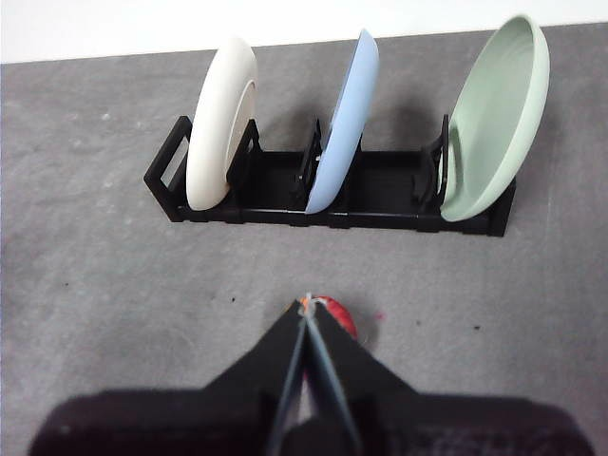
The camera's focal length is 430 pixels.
Since the black plate rack at x=275, y=190 won't move, the pale green plate at x=496, y=120 must go to the left in the image to meet it.
For the blue plate at x=342, y=120 to get to the pale green plate at x=496, y=120, it must be dragged across the image to the right.
Horizontal move in the image needed to bring the pale green plate at x=496, y=120 to the yellow plate at x=221, y=122: left.
Relative to the blue plate at x=342, y=120, the black plate rack at x=275, y=190 in camera depth is farther.
The way the blue plate at x=342, y=120 must go, vertically in the frame, to land at the black plate rack at x=275, y=190 is down.
